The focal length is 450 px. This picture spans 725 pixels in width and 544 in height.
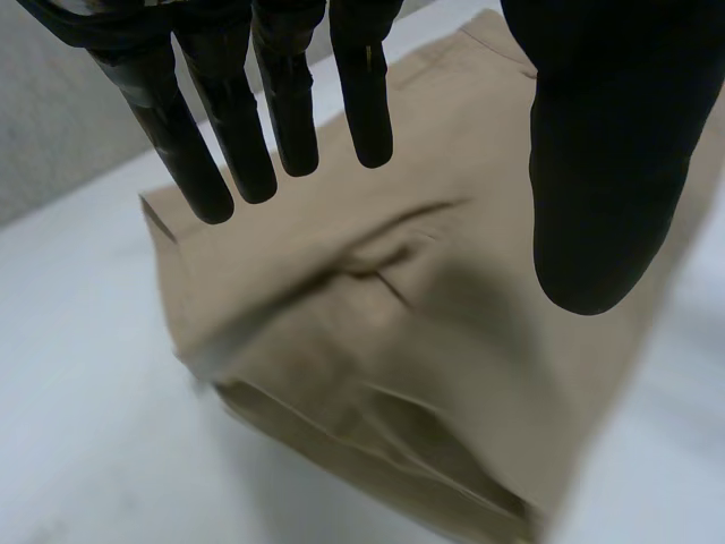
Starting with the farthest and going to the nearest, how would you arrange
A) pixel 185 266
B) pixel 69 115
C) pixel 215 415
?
1. pixel 69 115
2. pixel 185 266
3. pixel 215 415

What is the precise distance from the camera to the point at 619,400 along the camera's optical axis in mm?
196

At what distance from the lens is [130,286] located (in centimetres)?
39.5

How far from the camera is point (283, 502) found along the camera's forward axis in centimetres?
20.3

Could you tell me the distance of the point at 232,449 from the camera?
0.233 metres

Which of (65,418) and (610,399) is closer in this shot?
(610,399)

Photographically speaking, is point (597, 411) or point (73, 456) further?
point (73, 456)

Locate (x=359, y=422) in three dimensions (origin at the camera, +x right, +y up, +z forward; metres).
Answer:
(-0.002, -0.072, 0.219)

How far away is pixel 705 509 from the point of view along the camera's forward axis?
162mm

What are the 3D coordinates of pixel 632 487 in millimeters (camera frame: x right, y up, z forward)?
(104, -82, 170)

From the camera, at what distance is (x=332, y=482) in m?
0.205

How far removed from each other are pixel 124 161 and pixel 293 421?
62.7 cm

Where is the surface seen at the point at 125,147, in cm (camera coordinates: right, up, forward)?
(-37.3, 20.0, 69.1)

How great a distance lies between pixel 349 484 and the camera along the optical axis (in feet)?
0.666

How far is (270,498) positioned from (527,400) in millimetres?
127

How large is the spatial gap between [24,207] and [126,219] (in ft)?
0.806

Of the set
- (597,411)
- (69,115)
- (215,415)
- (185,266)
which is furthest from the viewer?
(69,115)

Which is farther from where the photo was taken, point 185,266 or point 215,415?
point 185,266

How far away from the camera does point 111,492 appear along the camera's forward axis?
0.767ft

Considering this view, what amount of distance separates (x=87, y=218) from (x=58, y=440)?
1.226ft

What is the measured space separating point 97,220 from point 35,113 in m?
0.211

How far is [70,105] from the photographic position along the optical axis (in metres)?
0.629
